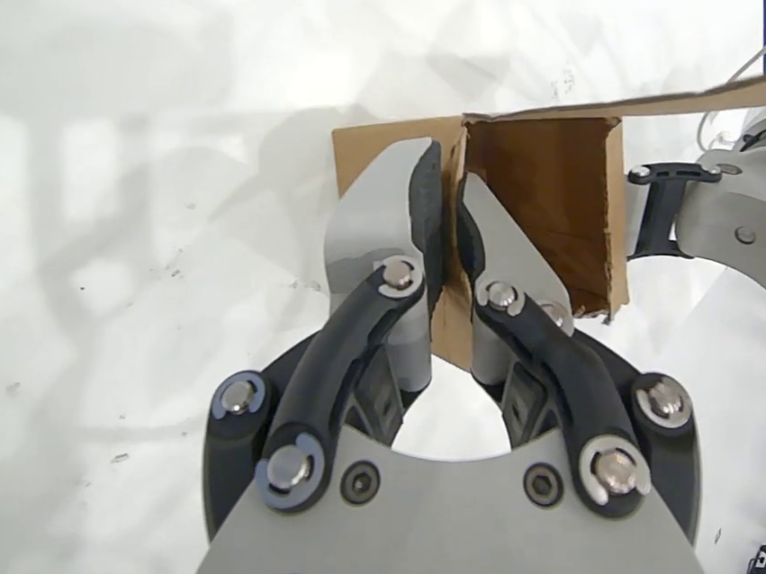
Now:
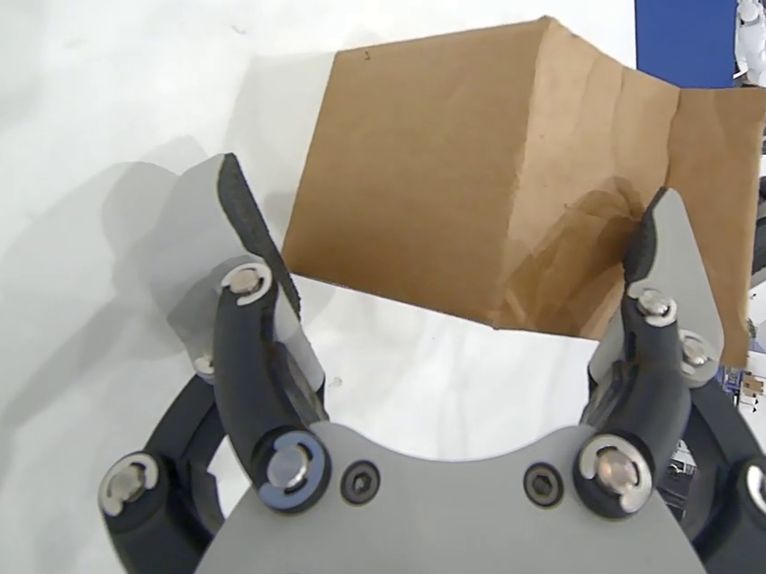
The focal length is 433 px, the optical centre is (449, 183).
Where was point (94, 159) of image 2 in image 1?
[110, 16]
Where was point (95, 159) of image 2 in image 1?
[110, 16]
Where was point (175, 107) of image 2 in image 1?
out of view
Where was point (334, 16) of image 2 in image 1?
out of view
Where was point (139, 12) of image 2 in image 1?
out of view
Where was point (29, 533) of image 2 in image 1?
out of view
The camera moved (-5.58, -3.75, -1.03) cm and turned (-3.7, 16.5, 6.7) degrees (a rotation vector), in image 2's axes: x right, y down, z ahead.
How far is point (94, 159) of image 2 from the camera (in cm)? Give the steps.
Same point in image 1: (110, 16)
Lens distortion: too large to triangulate
Depth ≈ 9.7 cm
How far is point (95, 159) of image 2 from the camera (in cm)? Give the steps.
Same point in image 1: (110, 16)
Lens distortion: too large to triangulate
Depth ≈ 9.7 cm
